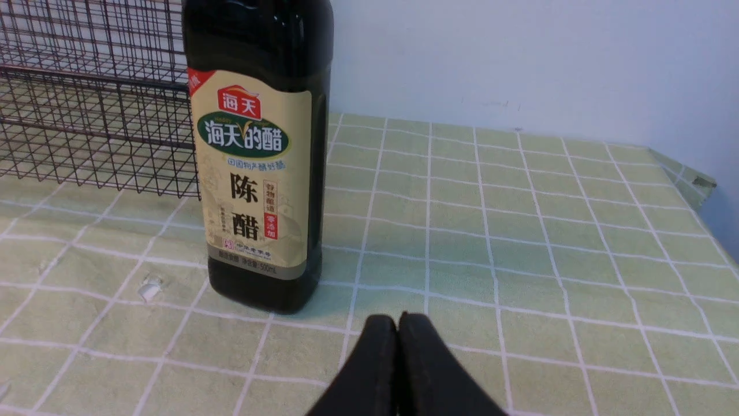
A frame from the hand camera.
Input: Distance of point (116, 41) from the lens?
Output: Roughly 55.7 cm.
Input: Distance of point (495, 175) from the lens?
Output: Roughly 51.2 cm.
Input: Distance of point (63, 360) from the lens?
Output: Roughly 29.3 cm.
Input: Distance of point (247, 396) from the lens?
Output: Roughly 28.9 cm.
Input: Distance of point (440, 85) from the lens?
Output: Roughly 57.1 cm.
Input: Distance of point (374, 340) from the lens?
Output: Roughly 10.0 cm.
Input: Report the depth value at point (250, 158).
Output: Roughly 27.3 cm.
